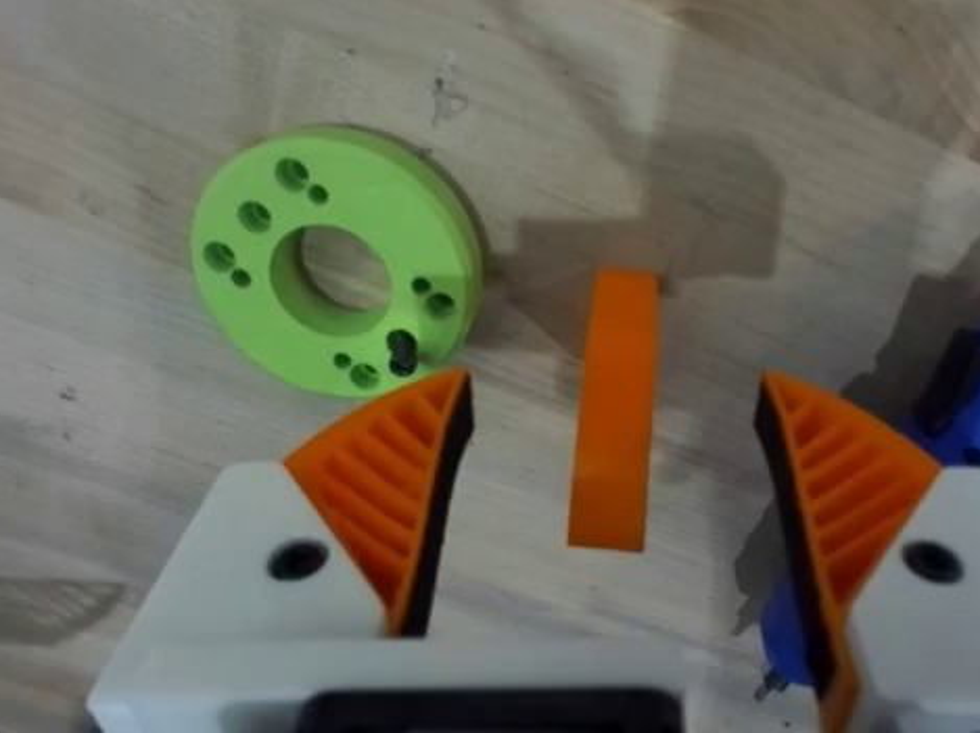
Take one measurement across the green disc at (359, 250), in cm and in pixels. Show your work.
Physical size: about 8.9 cm
Edge pixels: (220, 321), (459, 201)
Size in the image = sqrt((459 - 220)^2 + (321 - 201)^2) = 267 px
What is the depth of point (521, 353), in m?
0.271
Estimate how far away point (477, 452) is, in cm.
29.4
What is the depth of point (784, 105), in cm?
22.4
